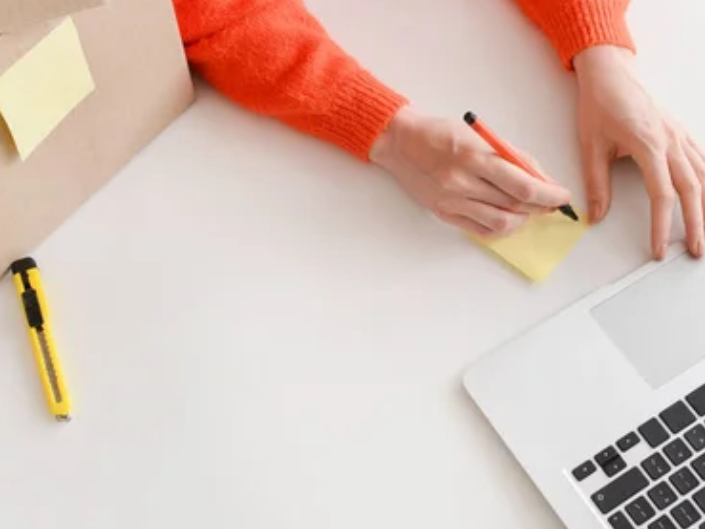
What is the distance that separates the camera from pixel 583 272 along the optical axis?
2.54ft

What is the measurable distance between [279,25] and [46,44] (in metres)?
0.23

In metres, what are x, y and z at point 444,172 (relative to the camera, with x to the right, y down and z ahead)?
(0.07, -0.07, 0.78)

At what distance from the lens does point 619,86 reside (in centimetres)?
81

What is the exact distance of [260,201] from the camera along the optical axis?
80 cm

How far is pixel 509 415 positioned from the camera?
0.71 m

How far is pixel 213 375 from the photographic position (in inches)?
28.9

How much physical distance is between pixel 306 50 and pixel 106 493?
38cm

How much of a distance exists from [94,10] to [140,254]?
191 mm

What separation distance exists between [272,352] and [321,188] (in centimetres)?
15

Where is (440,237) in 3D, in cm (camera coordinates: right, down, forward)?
(7, -2, 79)

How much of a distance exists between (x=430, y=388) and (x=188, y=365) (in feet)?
0.58

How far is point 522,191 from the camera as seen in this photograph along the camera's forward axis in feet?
2.51

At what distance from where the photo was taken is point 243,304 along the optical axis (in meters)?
0.76

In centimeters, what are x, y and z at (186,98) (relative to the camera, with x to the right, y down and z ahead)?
(-14, -14, 83)

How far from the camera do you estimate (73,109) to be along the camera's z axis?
2.38ft

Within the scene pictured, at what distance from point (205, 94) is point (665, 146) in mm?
384

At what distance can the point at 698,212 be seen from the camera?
77cm
